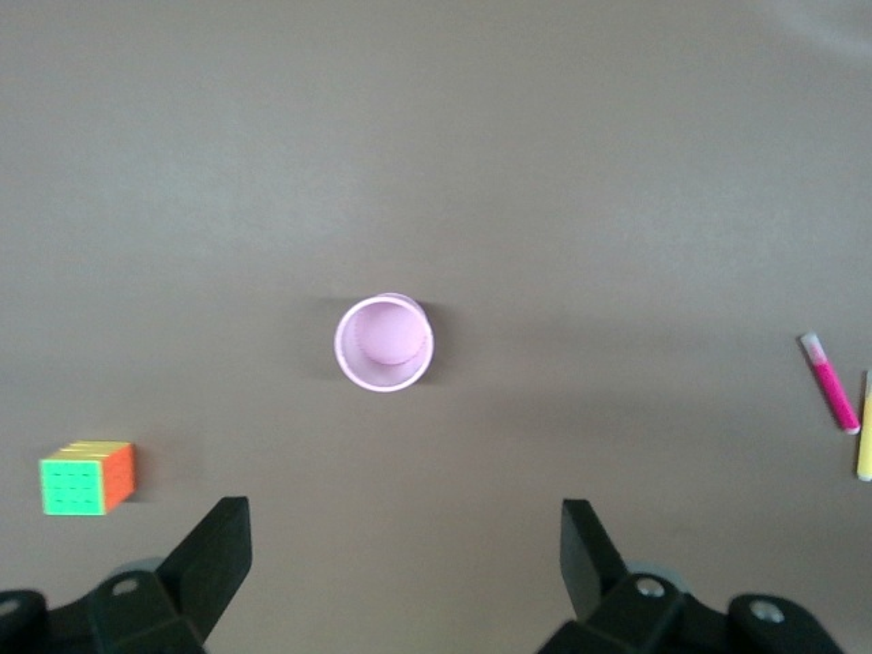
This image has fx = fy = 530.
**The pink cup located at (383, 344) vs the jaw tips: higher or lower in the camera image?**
higher

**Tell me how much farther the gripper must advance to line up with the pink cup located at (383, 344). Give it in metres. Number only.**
0.418

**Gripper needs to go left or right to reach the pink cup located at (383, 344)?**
left

